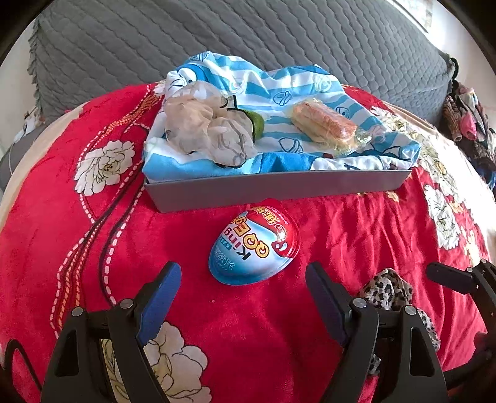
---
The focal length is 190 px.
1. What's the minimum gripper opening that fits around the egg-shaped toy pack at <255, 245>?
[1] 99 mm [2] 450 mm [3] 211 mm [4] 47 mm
4
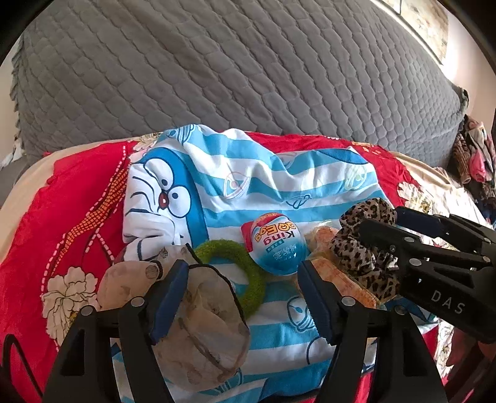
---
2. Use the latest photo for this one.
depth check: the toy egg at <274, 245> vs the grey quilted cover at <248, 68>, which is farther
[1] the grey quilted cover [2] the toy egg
1
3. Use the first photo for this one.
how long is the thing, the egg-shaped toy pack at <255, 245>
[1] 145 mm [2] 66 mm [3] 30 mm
2
